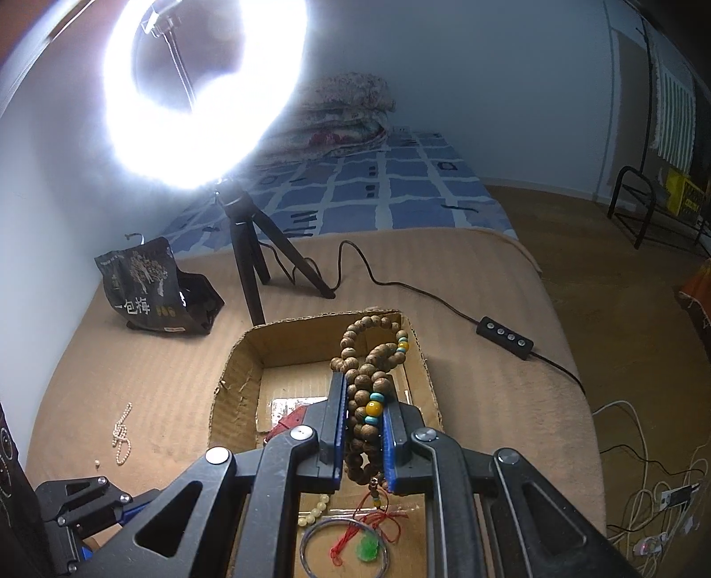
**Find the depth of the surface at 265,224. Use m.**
0.282

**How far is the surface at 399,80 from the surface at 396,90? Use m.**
0.059

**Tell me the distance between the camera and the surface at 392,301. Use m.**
0.352

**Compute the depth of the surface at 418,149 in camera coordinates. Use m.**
0.905

